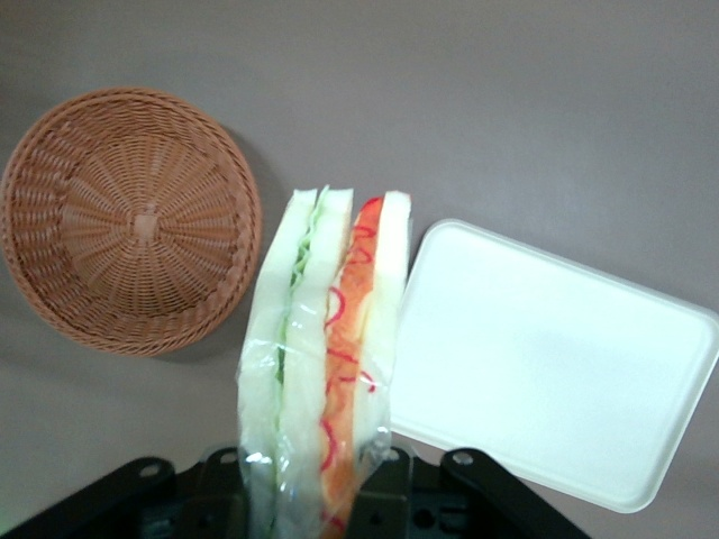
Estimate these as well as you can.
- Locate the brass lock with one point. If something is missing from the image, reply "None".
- None
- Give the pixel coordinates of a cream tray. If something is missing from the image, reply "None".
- <561, 366>
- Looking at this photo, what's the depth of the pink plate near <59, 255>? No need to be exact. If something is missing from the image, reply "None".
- None
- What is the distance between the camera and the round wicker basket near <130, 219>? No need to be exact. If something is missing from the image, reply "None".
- around 514 millimetres
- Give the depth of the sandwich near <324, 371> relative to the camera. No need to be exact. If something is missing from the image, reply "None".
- around 118 millimetres
